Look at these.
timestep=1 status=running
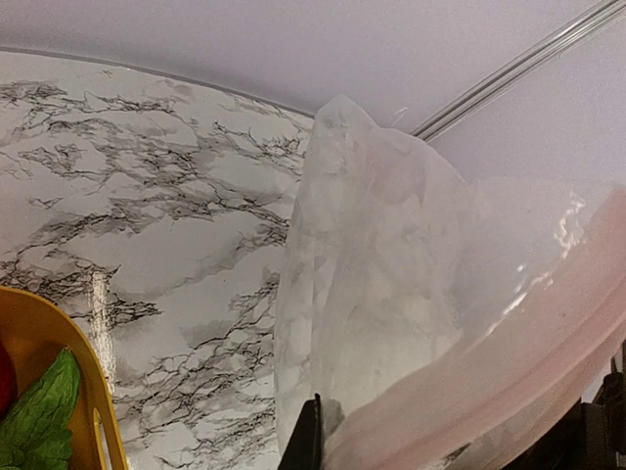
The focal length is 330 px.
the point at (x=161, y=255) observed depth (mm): 300
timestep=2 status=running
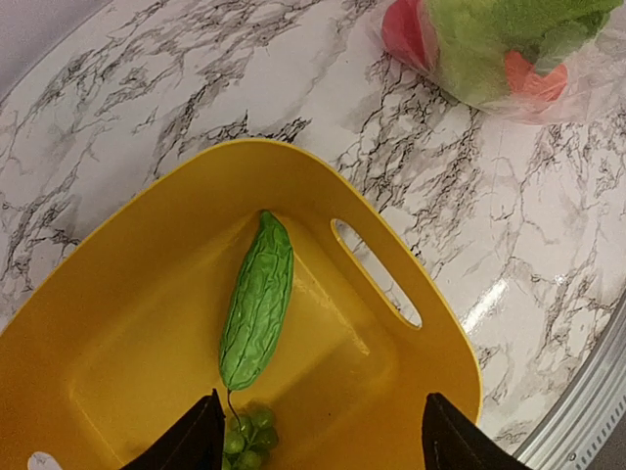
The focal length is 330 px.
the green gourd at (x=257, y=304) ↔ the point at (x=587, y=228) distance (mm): 357
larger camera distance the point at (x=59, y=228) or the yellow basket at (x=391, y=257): point at (x=59, y=228)
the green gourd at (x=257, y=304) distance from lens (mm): 213
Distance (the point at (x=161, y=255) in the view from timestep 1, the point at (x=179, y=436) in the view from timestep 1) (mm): 172
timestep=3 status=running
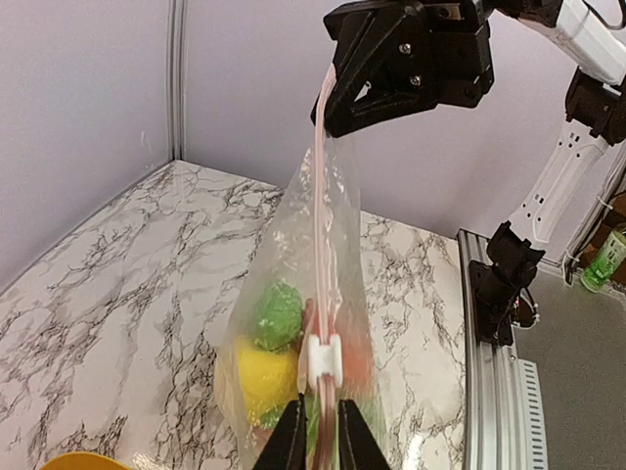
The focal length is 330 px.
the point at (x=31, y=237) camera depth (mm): 429
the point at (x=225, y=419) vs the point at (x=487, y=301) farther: point at (x=487, y=301)
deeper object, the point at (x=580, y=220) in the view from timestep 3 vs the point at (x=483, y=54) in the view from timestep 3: point at (x=580, y=220) in the view from timestep 3
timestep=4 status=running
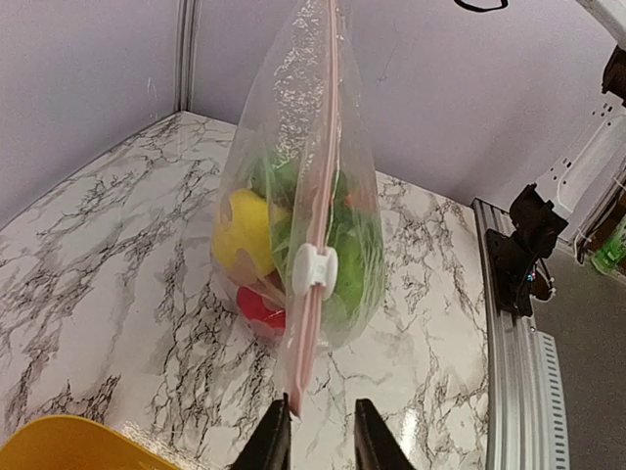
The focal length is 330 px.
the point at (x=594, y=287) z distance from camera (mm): 542
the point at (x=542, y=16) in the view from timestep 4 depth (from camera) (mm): 410
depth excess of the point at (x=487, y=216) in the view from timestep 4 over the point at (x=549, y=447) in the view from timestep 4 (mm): 352
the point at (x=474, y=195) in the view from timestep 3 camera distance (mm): 659
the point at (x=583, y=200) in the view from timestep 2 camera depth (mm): 294
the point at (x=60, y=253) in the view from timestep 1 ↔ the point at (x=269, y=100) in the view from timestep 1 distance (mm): 416
